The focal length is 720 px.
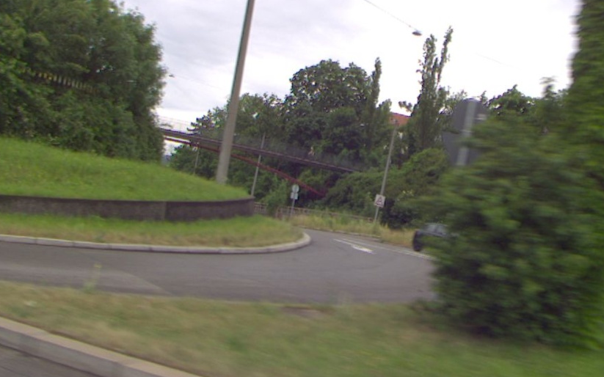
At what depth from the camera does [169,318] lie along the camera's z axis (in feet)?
28.8

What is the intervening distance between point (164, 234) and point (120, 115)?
1133 cm

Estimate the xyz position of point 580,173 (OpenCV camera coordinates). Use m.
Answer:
(3.36, -0.17, 8.65)

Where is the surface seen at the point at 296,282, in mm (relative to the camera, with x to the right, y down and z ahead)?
(-116, 1932, 15410)

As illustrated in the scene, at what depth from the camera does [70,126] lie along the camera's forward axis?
27.6 meters

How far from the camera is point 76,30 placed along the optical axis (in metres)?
28.7

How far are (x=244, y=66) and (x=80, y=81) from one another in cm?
683

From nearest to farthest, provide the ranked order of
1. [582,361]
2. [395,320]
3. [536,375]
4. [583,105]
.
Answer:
[536,375] < [582,361] < [583,105] < [395,320]

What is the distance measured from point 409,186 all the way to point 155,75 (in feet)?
158

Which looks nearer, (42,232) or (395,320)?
(395,320)

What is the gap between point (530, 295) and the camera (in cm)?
823

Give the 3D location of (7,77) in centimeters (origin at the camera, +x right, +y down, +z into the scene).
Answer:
(-1020, -368, 2562)

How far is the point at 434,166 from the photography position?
78141mm

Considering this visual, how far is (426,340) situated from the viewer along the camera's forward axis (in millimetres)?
9018

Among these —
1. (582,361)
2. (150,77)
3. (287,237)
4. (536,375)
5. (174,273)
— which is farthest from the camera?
(150,77)

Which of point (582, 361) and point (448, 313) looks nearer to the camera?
point (582, 361)

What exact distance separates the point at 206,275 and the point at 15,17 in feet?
54.0

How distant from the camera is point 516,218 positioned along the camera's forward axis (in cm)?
881

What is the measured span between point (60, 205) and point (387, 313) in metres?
11.7

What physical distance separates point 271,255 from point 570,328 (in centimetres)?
1223

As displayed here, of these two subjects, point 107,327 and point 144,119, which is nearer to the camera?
point 107,327

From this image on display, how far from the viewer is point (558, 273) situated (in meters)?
8.91

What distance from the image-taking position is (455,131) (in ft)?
38.5
